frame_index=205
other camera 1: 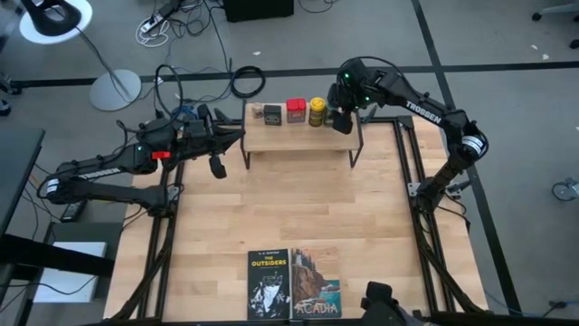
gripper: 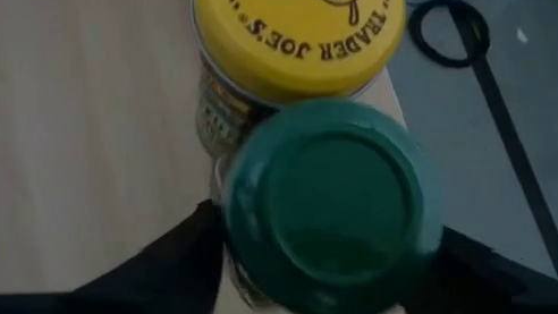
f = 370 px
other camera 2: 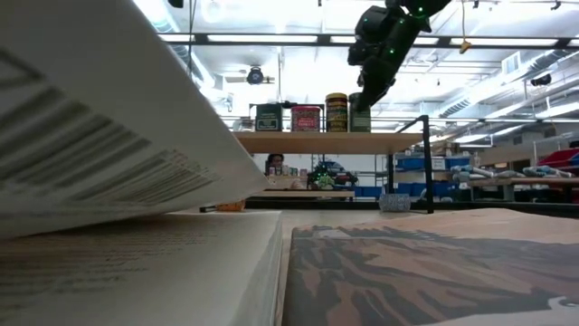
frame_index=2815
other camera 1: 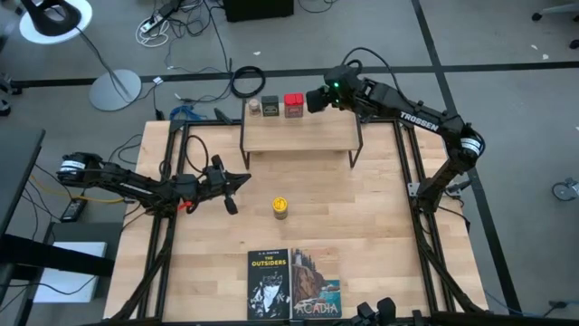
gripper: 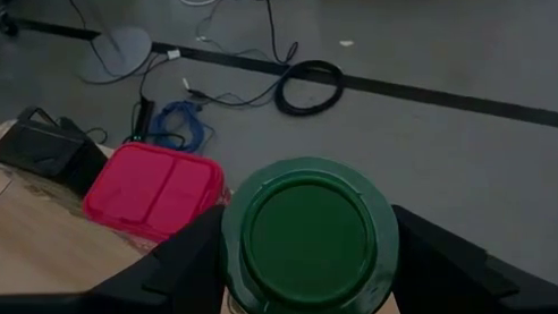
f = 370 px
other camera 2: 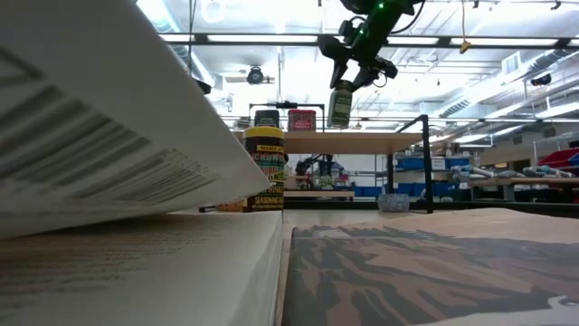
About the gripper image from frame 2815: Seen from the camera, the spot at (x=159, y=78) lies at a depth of 1724 millimeters.
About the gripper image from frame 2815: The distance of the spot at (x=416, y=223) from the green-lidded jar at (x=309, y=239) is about 27 millimeters.
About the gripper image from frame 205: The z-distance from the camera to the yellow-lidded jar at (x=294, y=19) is 77 millimeters.
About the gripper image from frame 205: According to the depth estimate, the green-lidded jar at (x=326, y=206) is 74 millimeters from the camera.
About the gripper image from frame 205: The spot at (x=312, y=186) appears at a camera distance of 74 millimeters.
